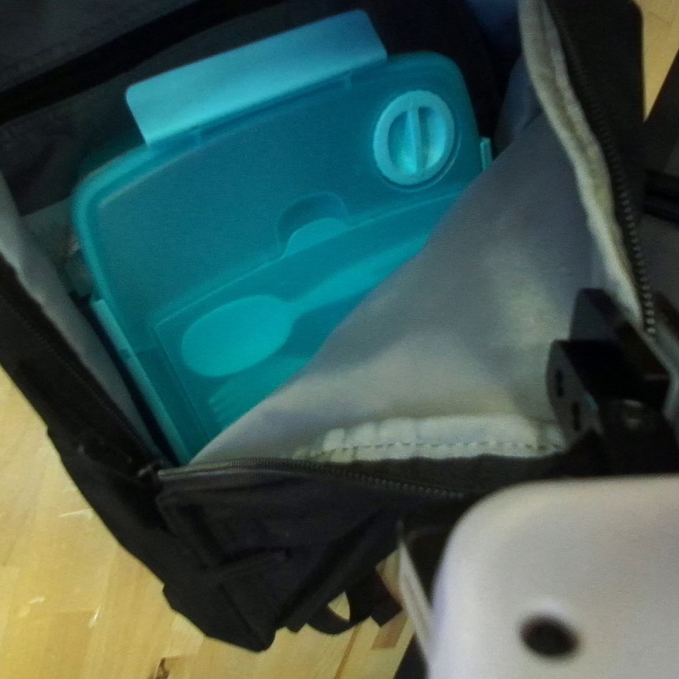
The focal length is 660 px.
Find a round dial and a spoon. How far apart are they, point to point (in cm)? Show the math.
Round dial: pixel (414, 138), depth ~ 30.5 cm
Spoon: pixel (235, 334), depth ~ 30.8 cm
Gap in the image plane ~ 12.3 cm
Depth gap = 30.8 - 30.5 = 0.3 cm
Straight-line distance = sqrt(gap in the image plane**2 + depth gap**2) = sqrt(12.3**2 + 0.3**2) = 12.3 cm
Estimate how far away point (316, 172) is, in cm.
29.3
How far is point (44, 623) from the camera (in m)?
0.446
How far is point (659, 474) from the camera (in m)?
0.101
